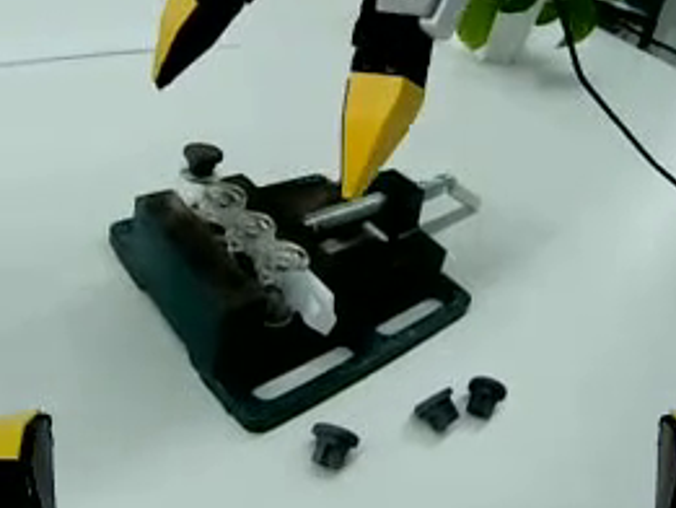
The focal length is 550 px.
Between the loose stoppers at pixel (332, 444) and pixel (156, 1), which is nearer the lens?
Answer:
loose stoppers at pixel (332, 444)
